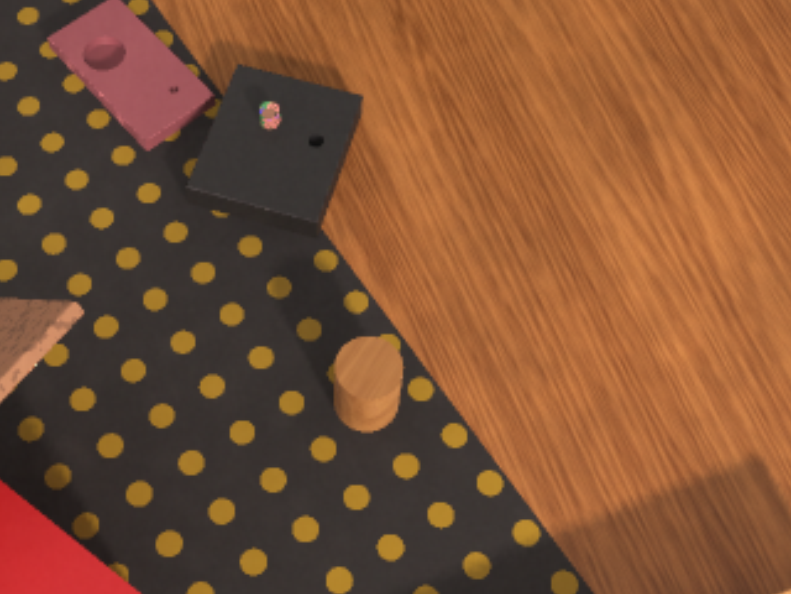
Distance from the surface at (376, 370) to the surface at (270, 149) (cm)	13
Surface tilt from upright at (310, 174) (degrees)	90
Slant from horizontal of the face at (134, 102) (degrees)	1
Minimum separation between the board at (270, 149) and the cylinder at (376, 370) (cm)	7
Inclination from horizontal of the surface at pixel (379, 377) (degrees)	1
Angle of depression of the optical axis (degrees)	63
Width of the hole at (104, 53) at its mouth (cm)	2
